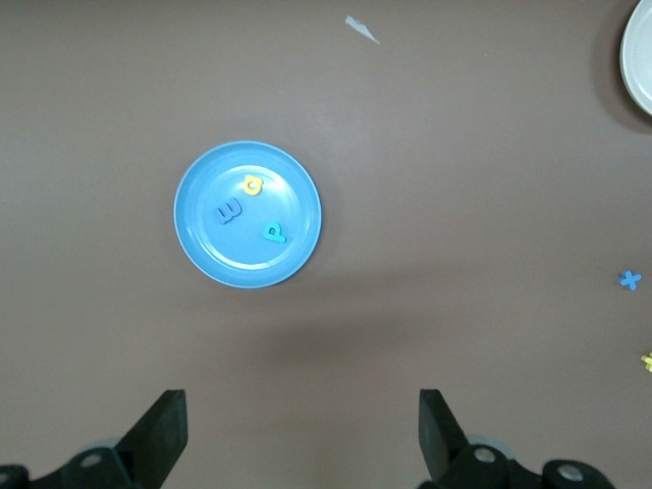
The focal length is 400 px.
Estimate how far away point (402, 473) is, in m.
0.605
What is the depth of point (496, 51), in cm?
53.0
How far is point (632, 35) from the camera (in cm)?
51.3
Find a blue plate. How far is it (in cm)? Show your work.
Position in the image: (248, 208)
Opposite edges: (174, 214), (321, 214)
Size in the image = 321 − 174 = 147 px
True size ≈ 19.8 cm
Distance = focal length × true size / size in the image = 400 × 19.8 / 147 = 53.9 cm
